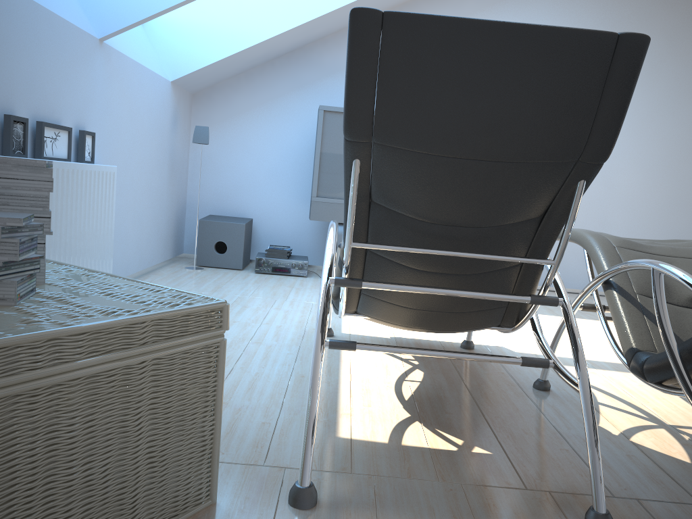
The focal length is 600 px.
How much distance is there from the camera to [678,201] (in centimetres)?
556

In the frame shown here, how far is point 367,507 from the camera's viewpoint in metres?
1.53

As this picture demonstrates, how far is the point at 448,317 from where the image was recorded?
2.10m

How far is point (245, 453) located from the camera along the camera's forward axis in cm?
177

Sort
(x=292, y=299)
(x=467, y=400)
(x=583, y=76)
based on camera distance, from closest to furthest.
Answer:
(x=583, y=76) < (x=467, y=400) < (x=292, y=299)

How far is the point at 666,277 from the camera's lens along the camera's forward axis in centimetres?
218

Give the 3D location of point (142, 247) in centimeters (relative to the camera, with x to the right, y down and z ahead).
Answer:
(-152, -9, 446)

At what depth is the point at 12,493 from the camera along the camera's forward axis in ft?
3.37

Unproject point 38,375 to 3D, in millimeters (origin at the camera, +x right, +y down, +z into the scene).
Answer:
(-523, 197, 1021)

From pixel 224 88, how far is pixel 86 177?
2.60 metres

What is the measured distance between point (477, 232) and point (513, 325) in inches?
20.2

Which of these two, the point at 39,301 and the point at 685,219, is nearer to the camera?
the point at 39,301

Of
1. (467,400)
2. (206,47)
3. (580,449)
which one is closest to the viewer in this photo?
(580,449)

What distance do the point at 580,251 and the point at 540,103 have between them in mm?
4436

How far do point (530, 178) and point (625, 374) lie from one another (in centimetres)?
179

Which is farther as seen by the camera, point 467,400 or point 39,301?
point 467,400

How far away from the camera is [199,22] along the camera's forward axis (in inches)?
186

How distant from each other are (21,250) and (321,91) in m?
4.53

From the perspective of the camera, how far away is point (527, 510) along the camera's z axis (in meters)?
1.58

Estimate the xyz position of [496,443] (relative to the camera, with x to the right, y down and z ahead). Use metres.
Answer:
(0.50, 0.62, 2.00)

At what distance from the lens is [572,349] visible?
1.77 m

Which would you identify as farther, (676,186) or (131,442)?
(676,186)

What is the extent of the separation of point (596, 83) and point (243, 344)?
1.99 m
